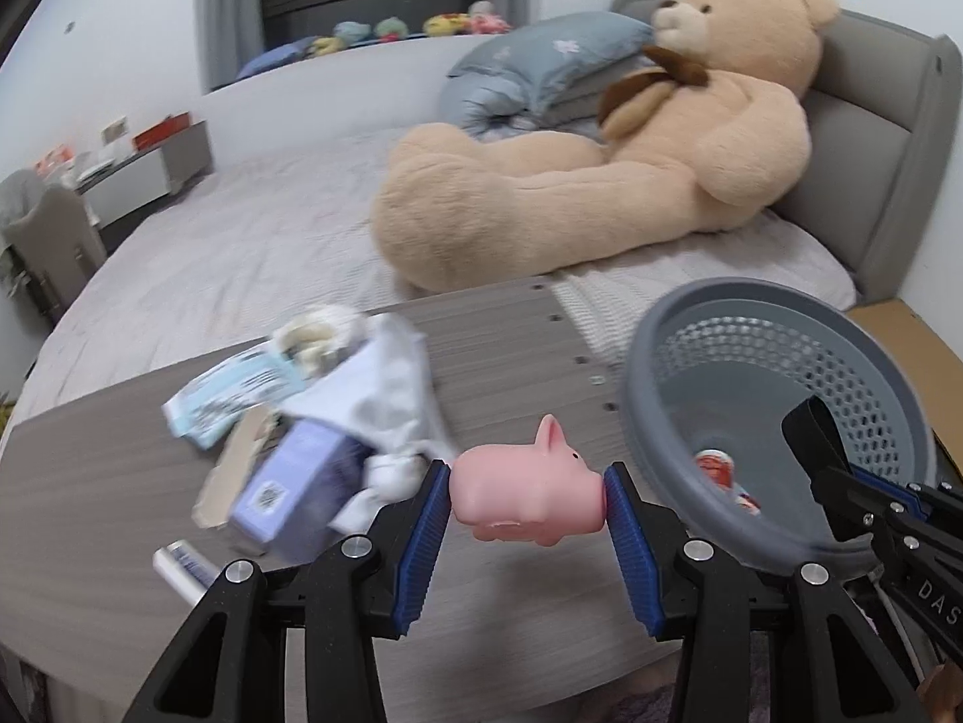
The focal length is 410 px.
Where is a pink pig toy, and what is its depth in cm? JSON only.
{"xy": [540, 494], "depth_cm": 10.6}
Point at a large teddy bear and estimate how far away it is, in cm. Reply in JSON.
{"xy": [635, 189], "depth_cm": 54.8}
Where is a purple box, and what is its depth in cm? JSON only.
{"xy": [312, 473], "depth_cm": 17.0}
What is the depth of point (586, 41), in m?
0.813
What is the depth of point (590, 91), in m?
0.924
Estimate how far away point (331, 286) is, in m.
0.537
